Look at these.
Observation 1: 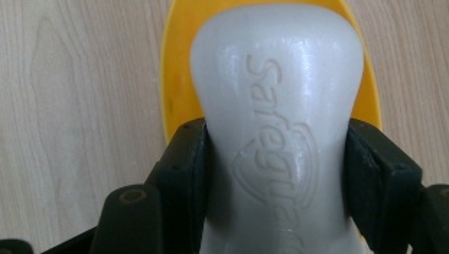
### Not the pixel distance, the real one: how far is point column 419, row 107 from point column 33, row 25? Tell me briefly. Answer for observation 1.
About 20.9 cm apart.

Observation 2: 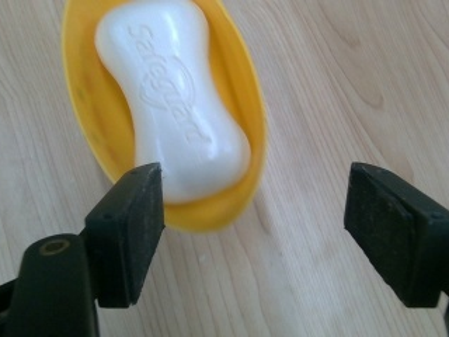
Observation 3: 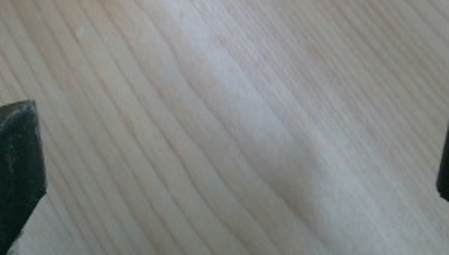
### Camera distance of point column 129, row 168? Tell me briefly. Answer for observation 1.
The depth is 17.0 cm.

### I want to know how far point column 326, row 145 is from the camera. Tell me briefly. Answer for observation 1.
I'd estimate 8.2 cm.

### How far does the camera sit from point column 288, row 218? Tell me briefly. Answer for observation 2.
About 17.9 cm.

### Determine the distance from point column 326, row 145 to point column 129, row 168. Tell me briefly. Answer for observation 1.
Around 11.8 cm, point to point.

